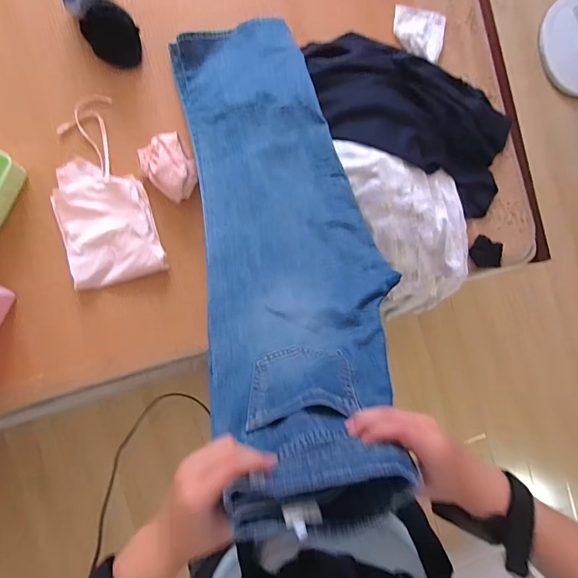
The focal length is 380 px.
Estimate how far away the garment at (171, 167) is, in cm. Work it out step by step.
Edge pixels: (152, 137), (189, 198)
Real size ≈ 15.5 cm
Size in the image = √((189 − 152)² + (198 − 137)²) = 71 px
Depth = focal length × real size / size in the image = 380 × 15.5 / 71 = 83.0 cm
